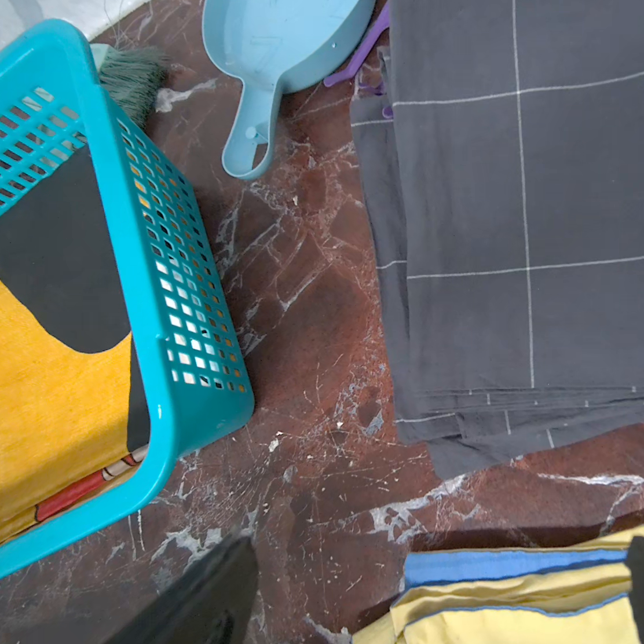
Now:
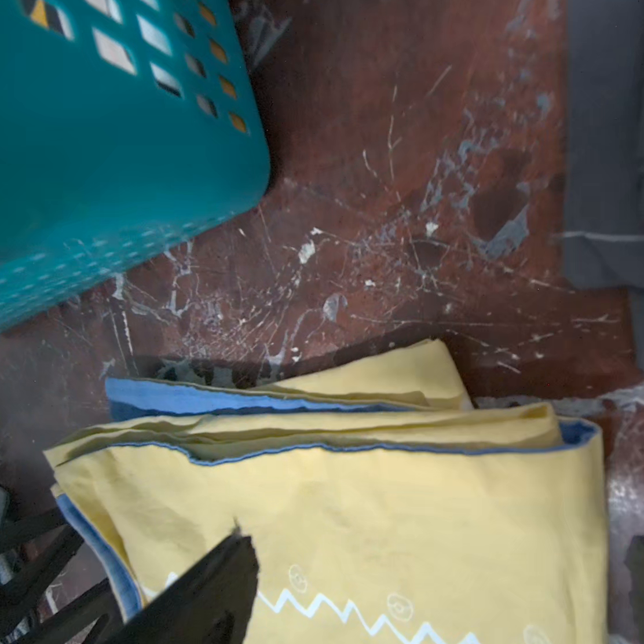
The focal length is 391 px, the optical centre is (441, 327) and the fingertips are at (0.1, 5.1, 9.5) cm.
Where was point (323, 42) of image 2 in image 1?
[282, 344]
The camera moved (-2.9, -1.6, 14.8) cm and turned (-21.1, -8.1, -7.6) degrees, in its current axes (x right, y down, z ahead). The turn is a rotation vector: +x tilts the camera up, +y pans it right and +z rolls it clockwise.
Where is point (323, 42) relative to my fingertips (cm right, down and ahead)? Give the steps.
Match in image 1: (282, 344)
Lens distortion: small, but non-square pixels can throw off triangulation
Depth by eye ≈ 13.3 cm
Right of the camera ≈ -4.0 cm
Down from the camera ≈ -9.1 cm
From the fingertips = (right, down, depth) − fingertips = (-4.0, -9.1, 13.3) − (0.1, 5.1, 9.5) = (-4.1, -14.2, 3.8) cm
Between the fingers? no
